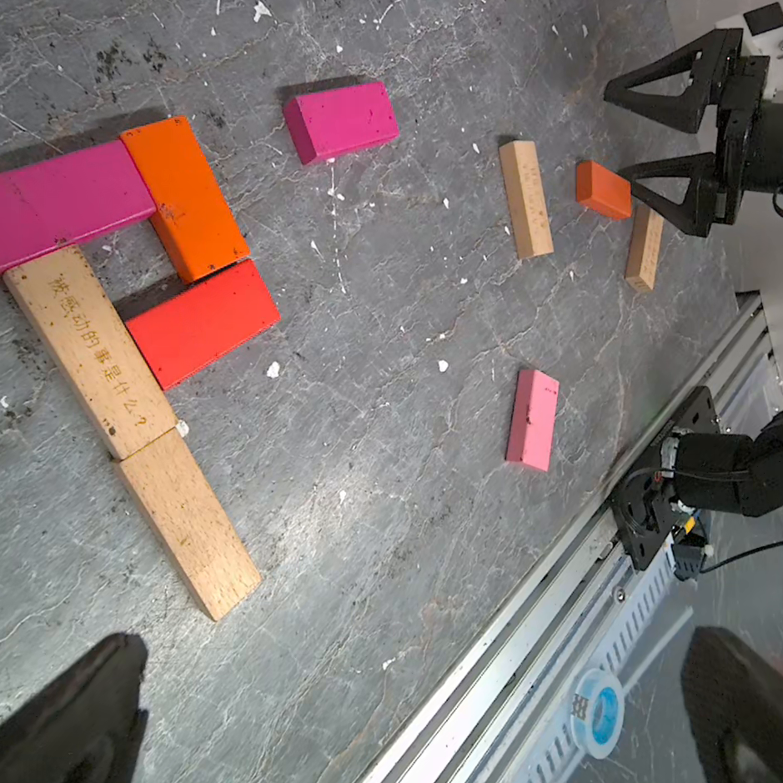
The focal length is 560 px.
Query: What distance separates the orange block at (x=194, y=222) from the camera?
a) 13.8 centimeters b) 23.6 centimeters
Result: b
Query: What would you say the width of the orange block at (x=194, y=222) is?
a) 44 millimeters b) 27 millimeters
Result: b
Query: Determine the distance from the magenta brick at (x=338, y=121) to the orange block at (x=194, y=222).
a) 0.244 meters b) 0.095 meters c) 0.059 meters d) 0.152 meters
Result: b
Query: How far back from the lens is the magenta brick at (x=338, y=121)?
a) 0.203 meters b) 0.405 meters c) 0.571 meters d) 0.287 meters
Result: d
